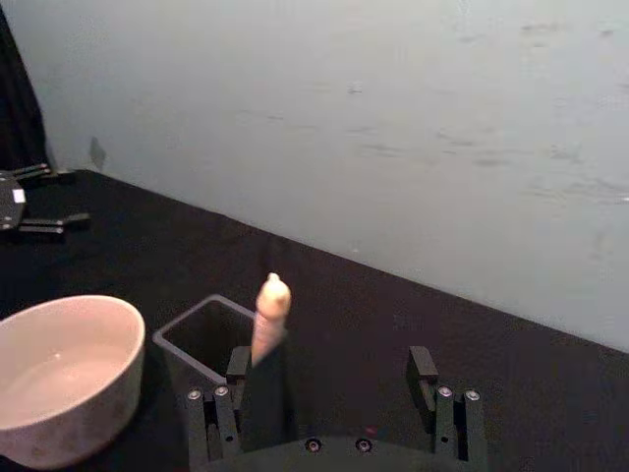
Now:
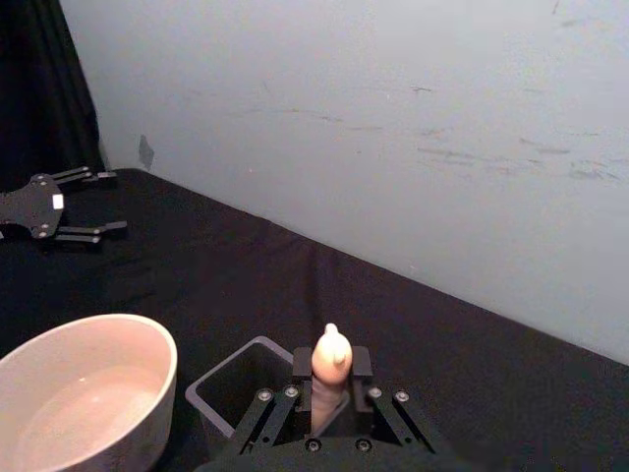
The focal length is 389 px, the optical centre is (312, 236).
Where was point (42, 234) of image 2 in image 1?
[6, 226]
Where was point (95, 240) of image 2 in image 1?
[59, 231]
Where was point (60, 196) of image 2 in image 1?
[21, 191]
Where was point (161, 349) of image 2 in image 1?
[128, 326]
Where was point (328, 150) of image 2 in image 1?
[277, 147]
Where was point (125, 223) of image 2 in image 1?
[88, 215]
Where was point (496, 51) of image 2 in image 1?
[413, 60]
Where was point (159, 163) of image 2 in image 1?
[112, 164]
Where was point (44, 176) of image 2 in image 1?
[3, 172]
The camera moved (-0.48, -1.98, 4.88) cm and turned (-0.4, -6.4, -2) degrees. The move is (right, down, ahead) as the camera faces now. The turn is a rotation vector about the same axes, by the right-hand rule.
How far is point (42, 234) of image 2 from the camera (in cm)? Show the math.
Same point in image 1: (6, 226)
Lens distortion: small
Without the rotation = (6, 226) rotated by (0.4, 6.4, 2) degrees = (71, 215)
Disparity in x = 71 - 42 = 29 px
Pixels from centre = 71 - 312 = -241 px
Depth = (focal length × move right - pixels from centre × move ahead) / disparity = (389 × (-0.48) - (-241) × 4.88) / 29 = (-186.72 - (-1176.08)) / 29 = 989.36 / 29 = 34.1 cm
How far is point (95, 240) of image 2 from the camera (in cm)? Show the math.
Same point in image 1: (59, 231)
Lens distortion: small
Without the rotation = (59, 231) rotated by (0.4, 6.4, 2) degrees = (117, 221)
Disparity in x = 117 - 95 = 22 px
Pixels from centre = 117 - 312 = -195 px
Depth = (focal length × move right - pixels from centre × move ahead) / disparity = (389 × (-0.48) - (-195) × 4.88) / 22 = (-186.72 - (-951.6)) / 22 = 764.88 / 22 = 34.8 cm
